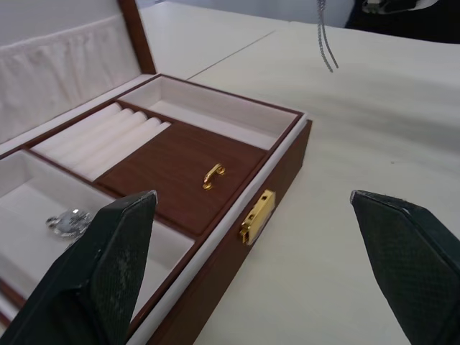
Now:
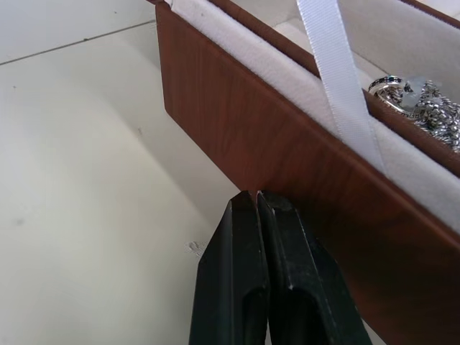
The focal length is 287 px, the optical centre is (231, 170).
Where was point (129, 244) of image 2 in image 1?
out of view
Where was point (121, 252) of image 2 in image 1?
out of view
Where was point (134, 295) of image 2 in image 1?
out of view
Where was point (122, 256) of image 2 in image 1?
out of view
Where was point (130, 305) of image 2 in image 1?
out of view
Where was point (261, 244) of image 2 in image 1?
on the gripper
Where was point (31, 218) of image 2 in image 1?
out of view
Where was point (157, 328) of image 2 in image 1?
out of view
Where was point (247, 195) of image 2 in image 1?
on the gripper
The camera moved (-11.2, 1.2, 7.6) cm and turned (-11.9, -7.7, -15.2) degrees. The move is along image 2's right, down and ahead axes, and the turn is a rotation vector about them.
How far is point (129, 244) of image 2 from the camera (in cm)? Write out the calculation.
Match in image 1: out of view, so can't triangulate
Estimated depth ≈ 10.0 cm
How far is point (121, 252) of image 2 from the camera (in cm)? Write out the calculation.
Match in image 1: out of view, so can't triangulate
Estimated depth ≈ 9.8 cm
